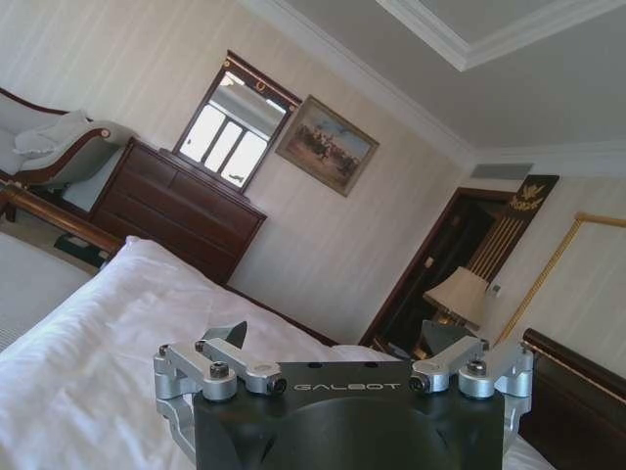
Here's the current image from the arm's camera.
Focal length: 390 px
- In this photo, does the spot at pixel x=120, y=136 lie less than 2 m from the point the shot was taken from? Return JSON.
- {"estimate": false}
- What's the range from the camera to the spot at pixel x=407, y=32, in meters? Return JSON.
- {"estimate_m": 2.61}
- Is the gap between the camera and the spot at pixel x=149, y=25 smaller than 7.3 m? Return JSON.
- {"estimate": true}
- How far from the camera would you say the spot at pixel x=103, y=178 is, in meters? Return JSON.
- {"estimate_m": 3.10}
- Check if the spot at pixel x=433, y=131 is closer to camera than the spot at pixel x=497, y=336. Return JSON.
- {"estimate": false}
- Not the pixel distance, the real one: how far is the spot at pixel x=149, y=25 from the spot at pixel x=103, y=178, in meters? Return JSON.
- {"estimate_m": 1.26}
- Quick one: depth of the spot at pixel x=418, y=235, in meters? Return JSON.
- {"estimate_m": 3.88}
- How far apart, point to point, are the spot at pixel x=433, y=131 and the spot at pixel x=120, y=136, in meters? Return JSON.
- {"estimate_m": 2.72}
